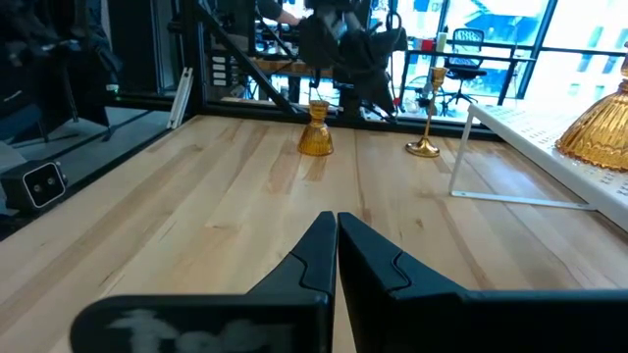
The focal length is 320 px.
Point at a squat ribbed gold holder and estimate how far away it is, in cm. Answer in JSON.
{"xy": [315, 143], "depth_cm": 58.3}
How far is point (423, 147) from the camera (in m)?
0.622
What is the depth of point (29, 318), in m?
0.251
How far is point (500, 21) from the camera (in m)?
3.015
